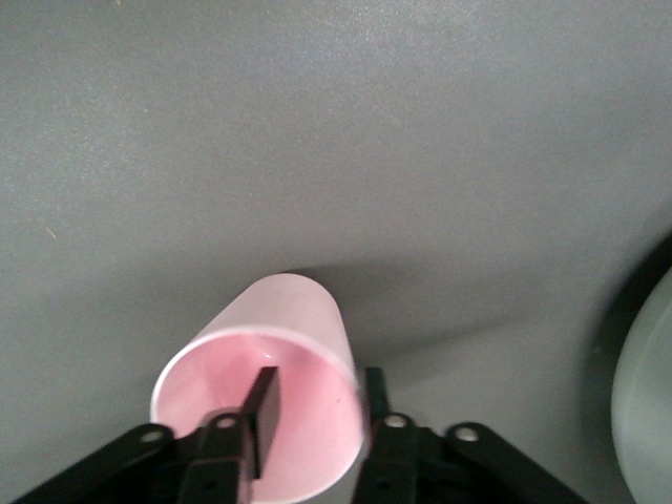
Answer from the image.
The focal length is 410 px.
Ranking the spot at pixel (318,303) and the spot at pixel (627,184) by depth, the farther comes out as the spot at pixel (627,184).
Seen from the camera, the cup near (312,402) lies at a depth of 7.1 in.
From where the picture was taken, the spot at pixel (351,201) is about 7.9 in away.
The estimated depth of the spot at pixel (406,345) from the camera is 8.7 in.
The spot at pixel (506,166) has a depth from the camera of 7.9 in.
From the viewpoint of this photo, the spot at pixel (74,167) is 7.6 in away.
